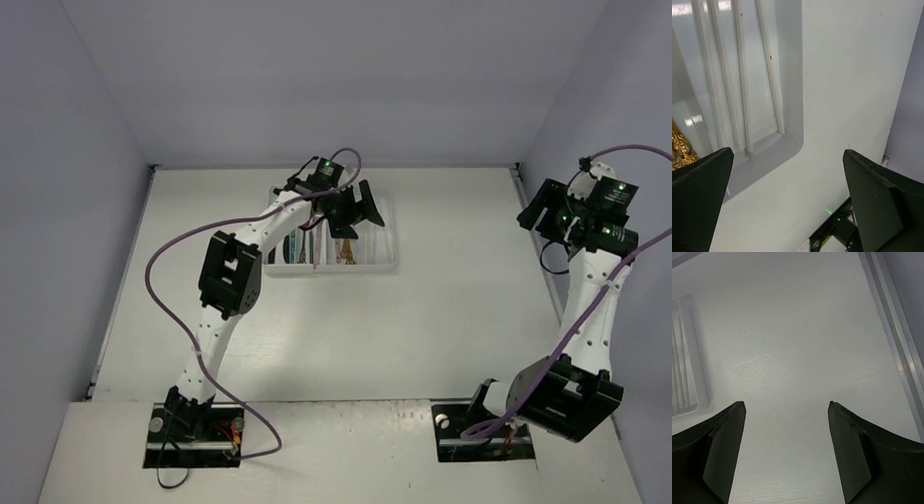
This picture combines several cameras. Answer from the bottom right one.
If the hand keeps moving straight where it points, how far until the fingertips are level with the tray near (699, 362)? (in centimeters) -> 25.1 cm
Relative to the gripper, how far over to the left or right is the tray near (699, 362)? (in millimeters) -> 200 mm left
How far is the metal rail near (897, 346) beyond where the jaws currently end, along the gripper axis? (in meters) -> 0.203 m
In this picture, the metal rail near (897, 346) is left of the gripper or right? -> right
